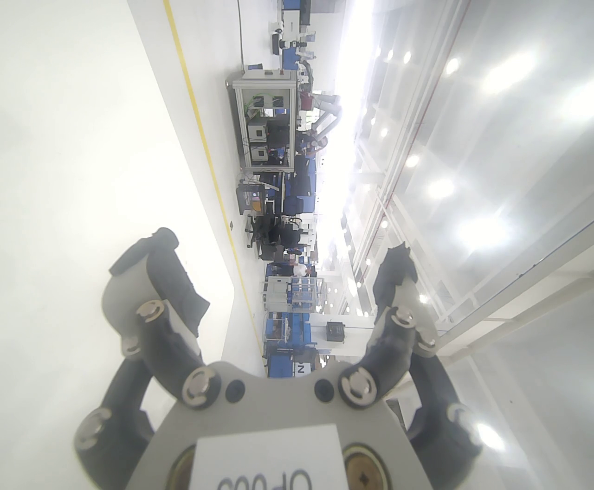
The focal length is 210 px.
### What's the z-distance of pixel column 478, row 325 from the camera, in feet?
12.1 ft.

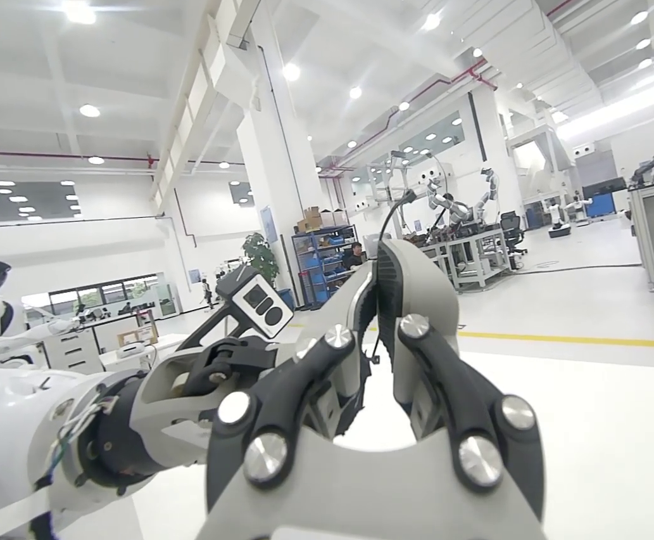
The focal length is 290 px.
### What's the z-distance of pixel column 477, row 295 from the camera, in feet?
11.2 ft.

